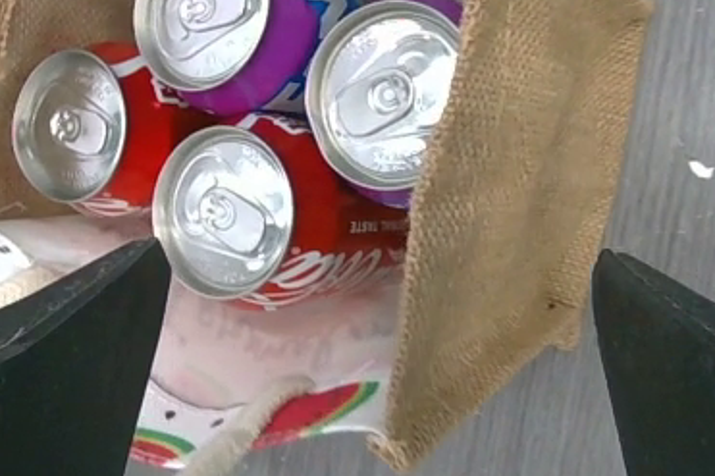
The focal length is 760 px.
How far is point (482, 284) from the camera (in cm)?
21.2
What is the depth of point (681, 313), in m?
0.107
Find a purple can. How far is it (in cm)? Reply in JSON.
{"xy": [238, 6], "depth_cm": 23.4}
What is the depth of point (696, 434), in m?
0.100
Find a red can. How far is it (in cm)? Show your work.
Position in the image: (101, 128)
Edge pixels: (48, 195), (145, 66)
Apparent size = sqrt((145 - 48)^2 + (195 - 66)^2) = 161 px
Real size: about 5.7 cm
Depth = focal length * real size / apparent size = 760 * 5.7 / 161 = 26.9 cm
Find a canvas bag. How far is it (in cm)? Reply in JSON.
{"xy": [515, 191], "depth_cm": 21.4}
